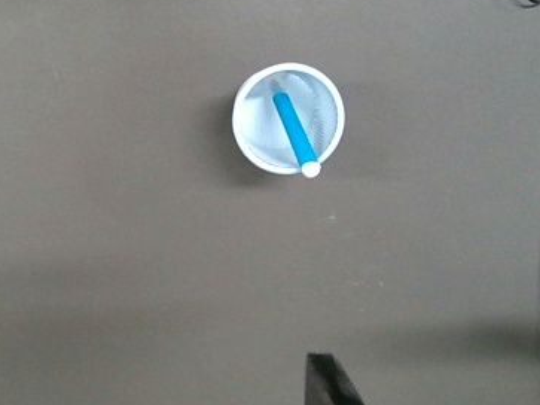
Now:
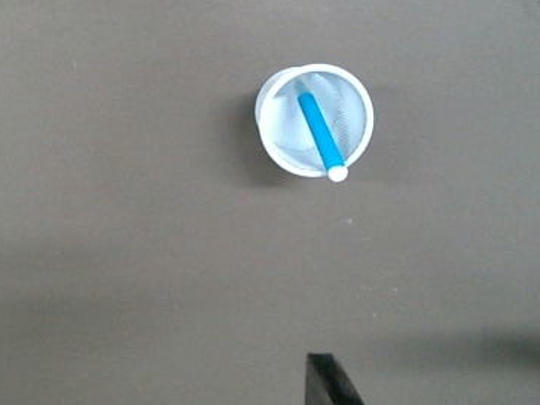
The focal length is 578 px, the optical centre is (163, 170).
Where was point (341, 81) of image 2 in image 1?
[313, 79]
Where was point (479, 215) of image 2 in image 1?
[460, 206]
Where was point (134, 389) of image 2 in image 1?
[128, 392]
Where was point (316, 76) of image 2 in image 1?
[290, 76]
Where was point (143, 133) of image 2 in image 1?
[125, 138]
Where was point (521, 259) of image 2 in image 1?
[504, 249]
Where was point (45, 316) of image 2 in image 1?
[37, 322]
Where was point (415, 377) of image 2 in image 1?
[406, 370]
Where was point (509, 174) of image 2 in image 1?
[488, 165]
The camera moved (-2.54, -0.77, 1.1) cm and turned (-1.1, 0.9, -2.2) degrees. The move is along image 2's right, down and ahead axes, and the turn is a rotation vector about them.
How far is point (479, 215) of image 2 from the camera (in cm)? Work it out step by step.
Same point in image 1: (460, 206)
Lens distortion: small
With the camera's turn undone = (460, 206) rotated by (1.1, -0.9, 2.2) degrees = (447, 206)
Parallax in x = 447 - 479 = -32 px
Pixels from centre = 447 - 163 = 284 px
Depth = (focal length * move right - pixels from centre * move ahead) / parallax = (578 * (-2.54) - 284 * 1.1) / (-32) = (-1468.12 - 312.4) / (-32) = -1780.52 / (-32) = 55.6 cm
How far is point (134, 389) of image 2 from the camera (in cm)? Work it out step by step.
Same point in image 1: (128, 392)
Lens distortion: small
With the camera's turn undone = (128, 392) rotated by (1.1, -0.9, 2.2) degrees = (111, 378)
Parallax in x = 111 - 134 = -23 px
Pixels from centre = 111 - 163 = -52 px
Depth = (focal length * move right - pixels from centre * move ahead) / parallax = (578 * (-2.54) - (-52) * 1.1) / (-23) = (-1468.12 - (-57.2)) / (-23) = -1410.92 / (-23) = 61.3 cm
